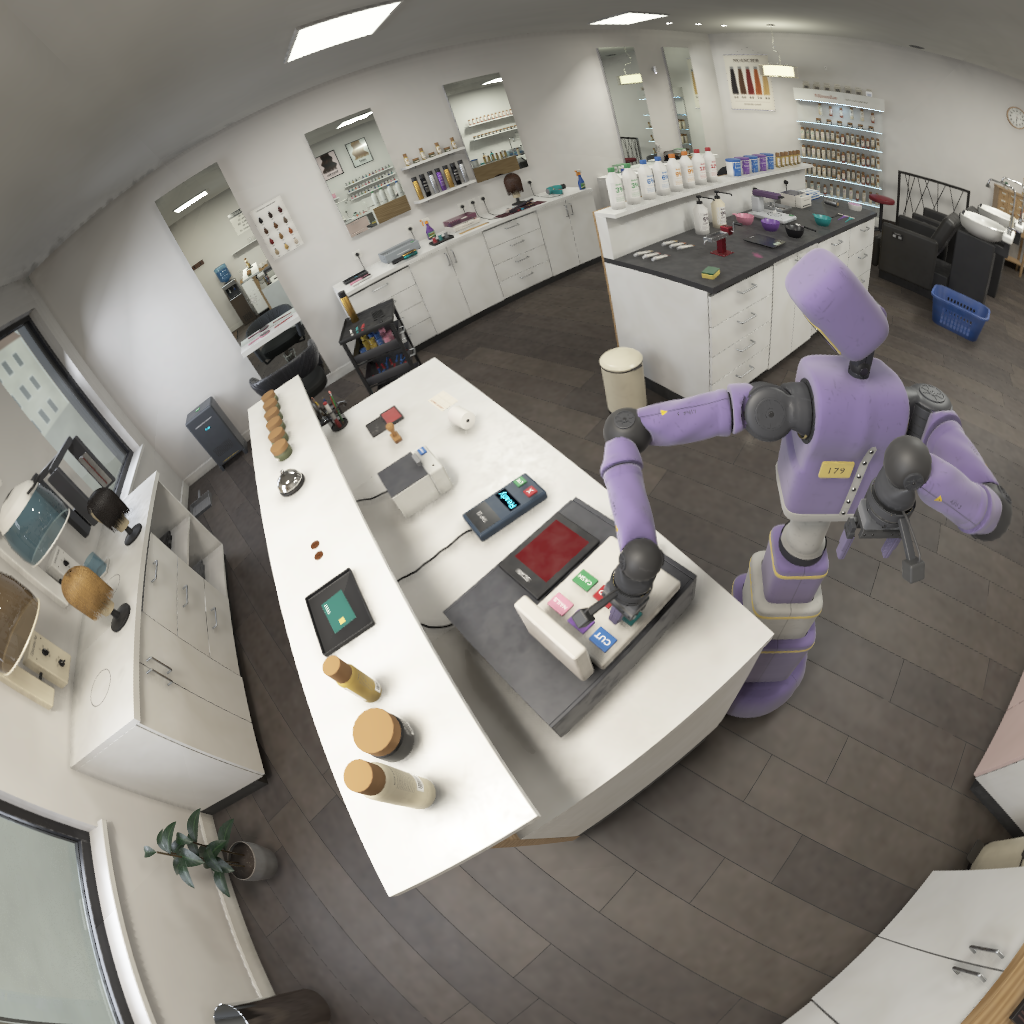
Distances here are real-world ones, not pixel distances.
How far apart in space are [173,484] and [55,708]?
2.945m

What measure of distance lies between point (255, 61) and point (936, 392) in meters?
3.165

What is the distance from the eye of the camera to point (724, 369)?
221.7cm

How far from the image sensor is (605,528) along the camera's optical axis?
3.297 feet

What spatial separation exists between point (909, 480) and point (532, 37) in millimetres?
5346

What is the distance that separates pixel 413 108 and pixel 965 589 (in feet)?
17.148

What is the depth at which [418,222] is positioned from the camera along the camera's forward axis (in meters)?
3.669

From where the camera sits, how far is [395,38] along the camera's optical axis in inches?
75.90

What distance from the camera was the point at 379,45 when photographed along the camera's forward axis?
1970 millimetres

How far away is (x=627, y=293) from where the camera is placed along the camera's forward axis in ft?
7.719

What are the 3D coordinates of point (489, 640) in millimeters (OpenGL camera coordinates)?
(-46, -261, -905)

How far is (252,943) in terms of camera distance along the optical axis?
3.826 feet

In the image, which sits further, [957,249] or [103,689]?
[957,249]

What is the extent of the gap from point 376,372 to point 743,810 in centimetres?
312.8

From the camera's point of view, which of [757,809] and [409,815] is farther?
[757,809]

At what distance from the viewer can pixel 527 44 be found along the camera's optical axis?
9.396 ft

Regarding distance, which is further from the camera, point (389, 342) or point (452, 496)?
point (389, 342)

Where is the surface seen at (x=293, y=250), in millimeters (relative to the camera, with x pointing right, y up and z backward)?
(-1912, 2289, -3236)

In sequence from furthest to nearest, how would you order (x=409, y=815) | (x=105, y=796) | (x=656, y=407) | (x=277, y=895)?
(x=277, y=895), (x=105, y=796), (x=656, y=407), (x=409, y=815)

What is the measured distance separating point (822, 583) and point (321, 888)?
2530 mm

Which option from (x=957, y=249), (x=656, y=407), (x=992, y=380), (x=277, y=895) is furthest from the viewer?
(x=957, y=249)

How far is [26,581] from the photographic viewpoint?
1285 millimetres

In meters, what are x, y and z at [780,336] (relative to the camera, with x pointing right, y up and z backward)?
(1.662, 1.086, -2.353)
